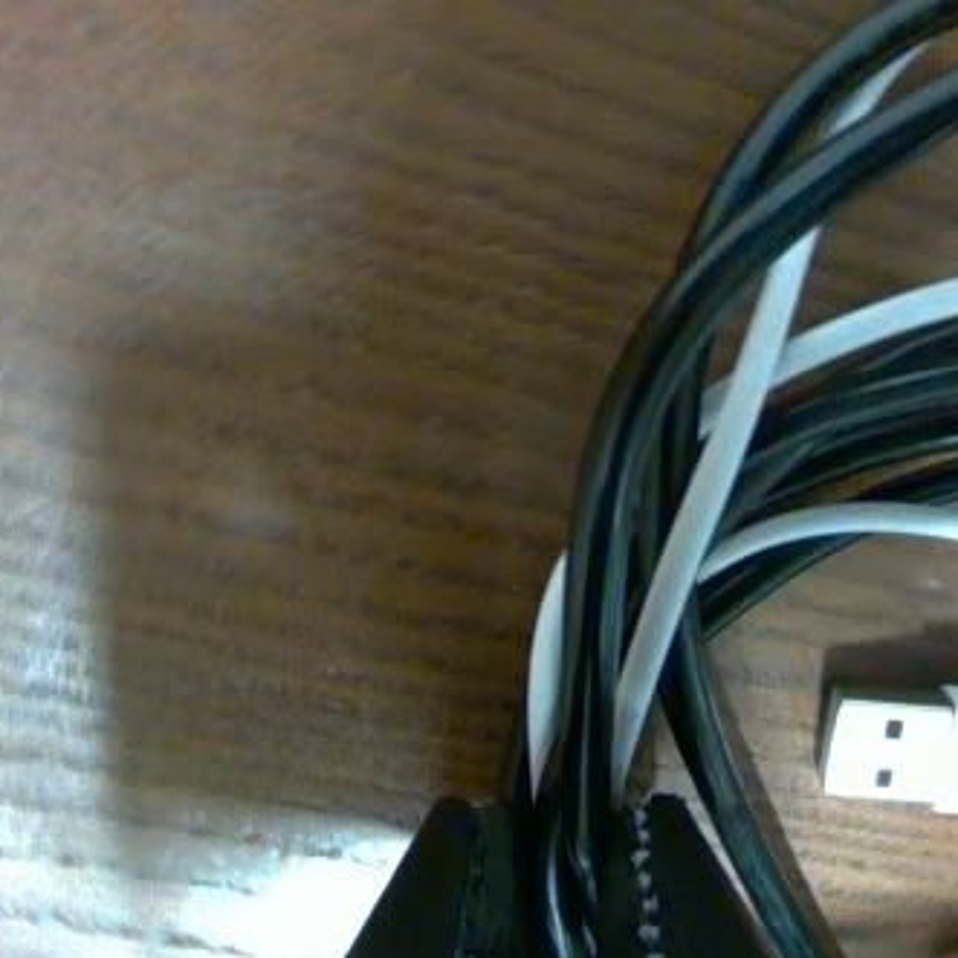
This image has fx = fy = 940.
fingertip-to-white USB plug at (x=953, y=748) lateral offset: 4 centimeters right
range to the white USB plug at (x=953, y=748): 11 centimeters
